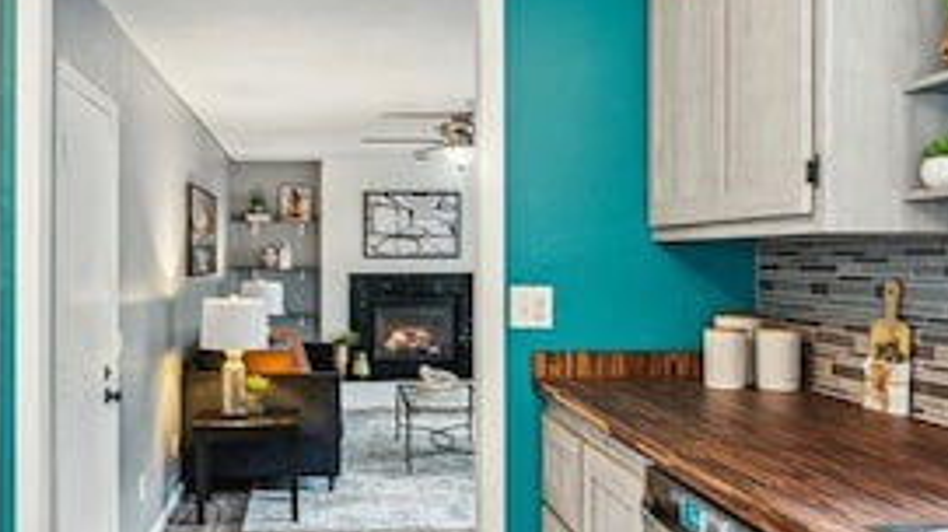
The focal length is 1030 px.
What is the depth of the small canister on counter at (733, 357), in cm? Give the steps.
Opposite edges: (730, 314), (730, 390)
Physical span ≈ 20.5 cm
Span in pixels = 390 - 314 = 76 px
Distance from the camera = focal length * physical span / span in pixels = 1030 * 20.5 / 76 = 277.8 cm
